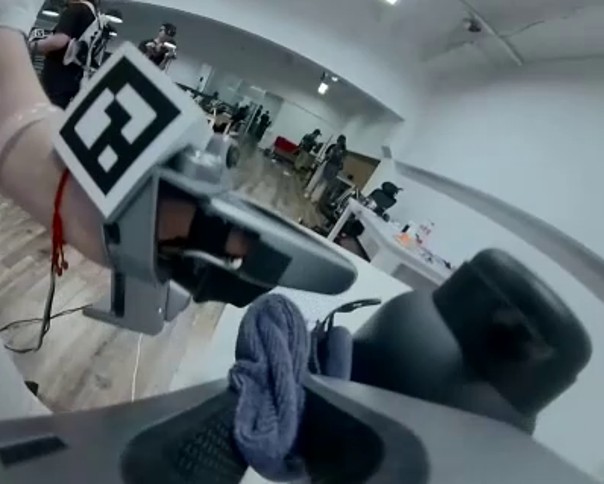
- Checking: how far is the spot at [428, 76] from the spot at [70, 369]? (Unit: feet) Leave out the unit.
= 17.2
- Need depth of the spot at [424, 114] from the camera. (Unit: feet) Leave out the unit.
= 11.1
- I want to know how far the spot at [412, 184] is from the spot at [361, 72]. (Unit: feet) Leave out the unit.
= 6.5
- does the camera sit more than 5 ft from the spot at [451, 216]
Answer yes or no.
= yes
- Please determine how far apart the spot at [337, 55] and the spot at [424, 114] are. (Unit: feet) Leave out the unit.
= 5.4
